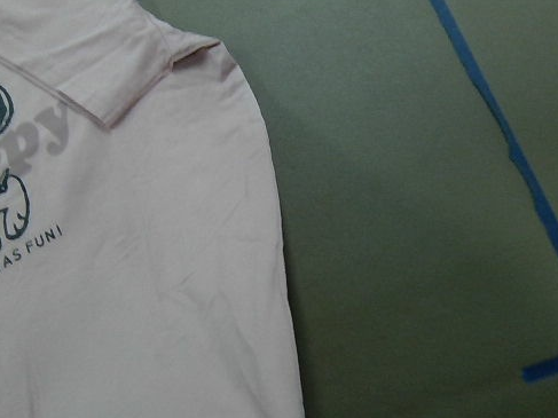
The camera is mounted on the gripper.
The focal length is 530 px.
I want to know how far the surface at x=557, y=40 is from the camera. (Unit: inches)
15.8 inches
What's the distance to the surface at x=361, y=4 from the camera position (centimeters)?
43.1 centimeters
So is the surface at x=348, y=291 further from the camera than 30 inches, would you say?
no
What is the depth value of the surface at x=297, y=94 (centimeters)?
42.2 centimeters
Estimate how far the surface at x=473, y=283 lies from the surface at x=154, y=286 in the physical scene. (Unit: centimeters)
22.7 centimeters
